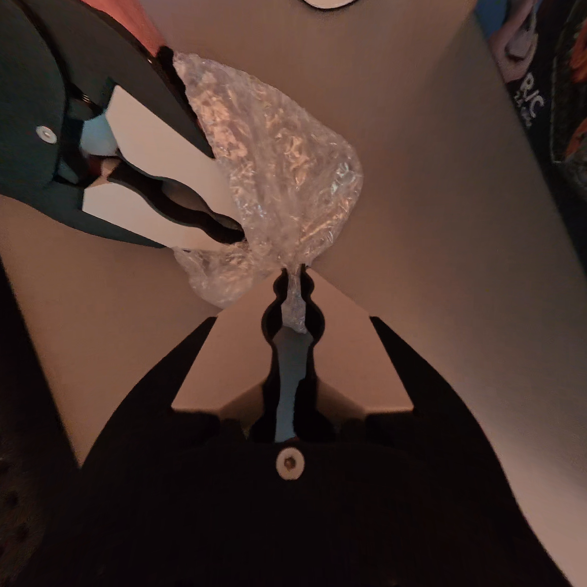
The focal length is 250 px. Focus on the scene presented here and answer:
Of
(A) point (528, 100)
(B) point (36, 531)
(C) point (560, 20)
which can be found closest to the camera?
(C) point (560, 20)

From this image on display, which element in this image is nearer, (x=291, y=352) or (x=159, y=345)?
(x=291, y=352)

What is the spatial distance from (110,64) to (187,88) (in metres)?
0.03

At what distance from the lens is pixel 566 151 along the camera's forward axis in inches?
4.74

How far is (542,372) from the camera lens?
0.13m

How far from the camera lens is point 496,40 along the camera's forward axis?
5.88 inches

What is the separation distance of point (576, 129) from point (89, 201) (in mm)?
232

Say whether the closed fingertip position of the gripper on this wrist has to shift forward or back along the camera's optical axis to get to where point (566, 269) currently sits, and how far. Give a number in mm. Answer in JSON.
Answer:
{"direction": "back", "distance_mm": 22}

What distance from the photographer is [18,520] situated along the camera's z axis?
15.9cm

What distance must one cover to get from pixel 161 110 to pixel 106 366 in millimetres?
179

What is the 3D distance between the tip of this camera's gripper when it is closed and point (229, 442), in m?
0.11

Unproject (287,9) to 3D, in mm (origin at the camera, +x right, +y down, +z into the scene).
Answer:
(-5, -230, 199)

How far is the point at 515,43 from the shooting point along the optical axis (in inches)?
5.36

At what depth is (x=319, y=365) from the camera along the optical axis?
0.247ft

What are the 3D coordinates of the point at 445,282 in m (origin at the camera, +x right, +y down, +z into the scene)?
(0.088, -0.007, 0.144)

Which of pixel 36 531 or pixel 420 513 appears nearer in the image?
pixel 420 513

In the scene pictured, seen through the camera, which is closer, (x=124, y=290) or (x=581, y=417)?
(x=581, y=417)

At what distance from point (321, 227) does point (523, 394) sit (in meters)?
0.14

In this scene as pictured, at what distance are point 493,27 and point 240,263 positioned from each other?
209 millimetres

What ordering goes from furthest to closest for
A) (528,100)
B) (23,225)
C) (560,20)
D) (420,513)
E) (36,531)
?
(23,225), (36,531), (528,100), (560,20), (420,513)

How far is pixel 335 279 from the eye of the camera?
0.16 m

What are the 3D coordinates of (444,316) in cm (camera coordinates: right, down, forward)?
(8.6, 1.3, 14.1)

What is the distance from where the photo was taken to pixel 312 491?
0.150ft

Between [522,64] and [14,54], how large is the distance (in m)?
0.23

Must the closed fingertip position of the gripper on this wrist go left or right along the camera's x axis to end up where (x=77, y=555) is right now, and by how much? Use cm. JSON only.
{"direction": "left", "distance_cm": 3.4}

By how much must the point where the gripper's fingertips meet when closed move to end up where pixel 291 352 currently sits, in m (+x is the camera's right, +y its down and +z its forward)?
(-0.002, 0.053, 0.005)

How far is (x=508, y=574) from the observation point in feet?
0.12
